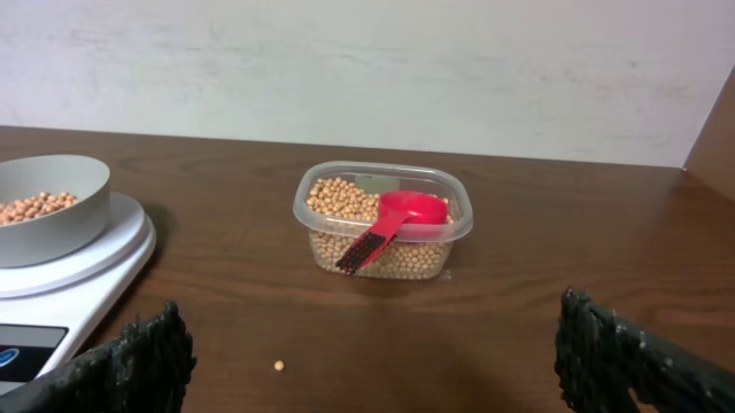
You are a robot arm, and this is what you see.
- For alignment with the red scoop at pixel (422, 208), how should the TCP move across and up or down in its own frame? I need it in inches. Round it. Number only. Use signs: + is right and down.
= 2, 3
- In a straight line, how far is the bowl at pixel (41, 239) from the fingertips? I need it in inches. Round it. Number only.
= 11
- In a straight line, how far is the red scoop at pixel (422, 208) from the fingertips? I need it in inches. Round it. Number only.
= 10
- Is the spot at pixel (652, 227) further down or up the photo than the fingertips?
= up
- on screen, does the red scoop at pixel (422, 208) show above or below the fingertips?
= above
